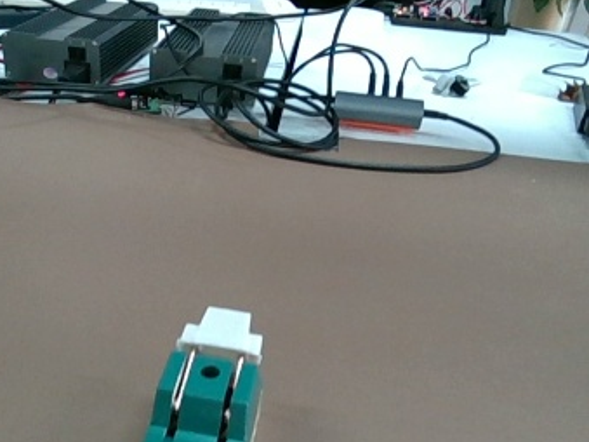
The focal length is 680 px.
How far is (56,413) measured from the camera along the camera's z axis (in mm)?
318

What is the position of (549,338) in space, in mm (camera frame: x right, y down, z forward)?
(154, 72, 429)

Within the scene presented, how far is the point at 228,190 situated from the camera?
563 mm

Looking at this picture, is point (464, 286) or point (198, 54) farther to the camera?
point (198, 54)

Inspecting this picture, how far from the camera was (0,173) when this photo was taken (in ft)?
1.797

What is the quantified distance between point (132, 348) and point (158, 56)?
45.2cm

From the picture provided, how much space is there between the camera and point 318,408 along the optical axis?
0.347 metres

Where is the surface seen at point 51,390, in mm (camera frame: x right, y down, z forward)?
(-126, 88, 332)

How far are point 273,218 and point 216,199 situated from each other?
2.06 inches

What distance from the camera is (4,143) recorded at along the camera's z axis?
60.3 cm

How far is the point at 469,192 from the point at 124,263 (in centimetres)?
31.9

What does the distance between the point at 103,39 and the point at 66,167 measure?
0.257 metres

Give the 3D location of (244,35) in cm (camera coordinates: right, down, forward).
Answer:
(-6.3, -22.2, 82.5)

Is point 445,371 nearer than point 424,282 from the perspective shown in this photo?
Yes

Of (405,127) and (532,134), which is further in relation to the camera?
(532,134)

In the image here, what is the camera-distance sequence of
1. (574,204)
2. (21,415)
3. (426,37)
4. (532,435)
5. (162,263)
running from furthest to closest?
(426,37)
(574,204)
(162,263)
(532,435)
(21,415)

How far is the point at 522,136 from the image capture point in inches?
31.02

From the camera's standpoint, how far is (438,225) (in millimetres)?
549

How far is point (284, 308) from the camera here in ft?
1.388

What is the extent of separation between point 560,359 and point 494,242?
0.139 m

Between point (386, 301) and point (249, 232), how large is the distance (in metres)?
0.120

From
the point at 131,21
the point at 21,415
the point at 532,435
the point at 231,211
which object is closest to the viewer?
the point at 21,415

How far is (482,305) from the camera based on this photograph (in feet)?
1.492
